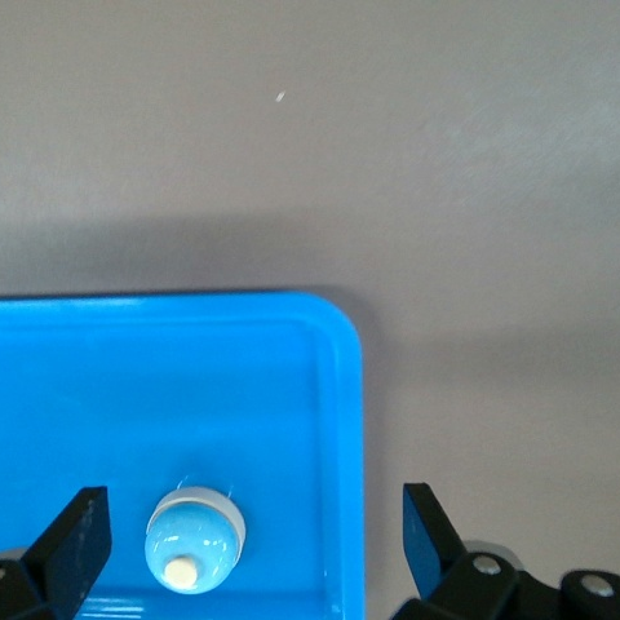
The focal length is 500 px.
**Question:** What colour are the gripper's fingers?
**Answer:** The gripper's fingers are black.

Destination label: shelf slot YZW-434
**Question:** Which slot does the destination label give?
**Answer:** The destination label gives shelf slot YZW-434.

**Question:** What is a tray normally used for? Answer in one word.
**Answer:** Holding

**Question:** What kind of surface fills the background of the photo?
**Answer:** A plain, greyish, slightly shiny surface

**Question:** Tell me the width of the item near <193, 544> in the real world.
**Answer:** 6.1 cm

